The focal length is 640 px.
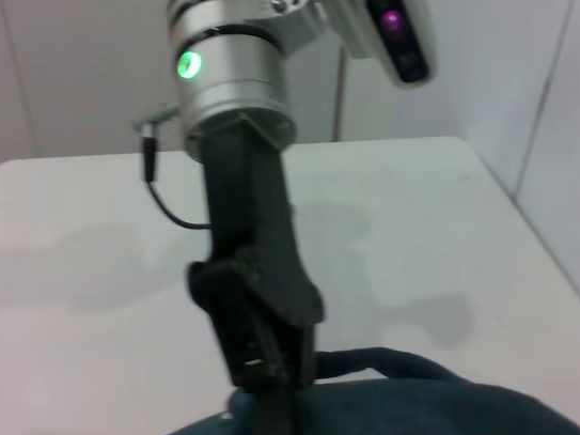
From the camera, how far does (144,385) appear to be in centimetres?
55.3

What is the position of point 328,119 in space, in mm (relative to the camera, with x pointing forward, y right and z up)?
(1527, 91, 233)

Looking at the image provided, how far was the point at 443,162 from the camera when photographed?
80.8cm

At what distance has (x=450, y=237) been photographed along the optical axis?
0.696m

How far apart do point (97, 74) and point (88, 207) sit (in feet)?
2.742

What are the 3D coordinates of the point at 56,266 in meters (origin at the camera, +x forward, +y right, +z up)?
(0.655, -0.232, -0.049)

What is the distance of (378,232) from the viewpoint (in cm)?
70.0

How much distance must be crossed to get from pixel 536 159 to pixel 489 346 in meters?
0.220

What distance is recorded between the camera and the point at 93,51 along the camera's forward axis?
1436 millimetres

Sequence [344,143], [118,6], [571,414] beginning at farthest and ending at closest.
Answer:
[118,6] → [344,143] → [571,414]

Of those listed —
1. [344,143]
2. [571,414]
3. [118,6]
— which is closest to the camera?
[571,414]

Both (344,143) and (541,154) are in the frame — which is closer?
(541,154)

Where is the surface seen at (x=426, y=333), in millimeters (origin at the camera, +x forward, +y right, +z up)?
(592, 125, -107)

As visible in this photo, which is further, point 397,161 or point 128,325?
point 397,161

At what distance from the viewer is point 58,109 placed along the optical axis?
1.535 metres

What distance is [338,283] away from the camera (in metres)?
0.638

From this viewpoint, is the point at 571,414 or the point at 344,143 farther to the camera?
the point at 344,143

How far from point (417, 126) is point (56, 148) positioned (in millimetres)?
986

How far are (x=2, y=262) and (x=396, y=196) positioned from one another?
16.76 inches

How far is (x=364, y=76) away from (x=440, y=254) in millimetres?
618

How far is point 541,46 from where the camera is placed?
65.0cm

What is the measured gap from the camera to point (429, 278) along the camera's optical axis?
647mm

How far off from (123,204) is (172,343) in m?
0.213
